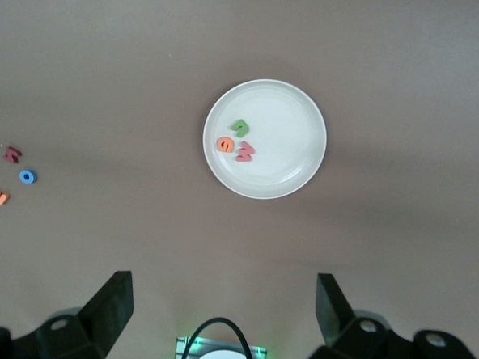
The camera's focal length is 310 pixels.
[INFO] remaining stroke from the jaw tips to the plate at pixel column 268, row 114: 36.1cm
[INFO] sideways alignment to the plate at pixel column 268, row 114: right: 4.7cm
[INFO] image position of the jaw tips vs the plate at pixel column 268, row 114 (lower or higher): lower
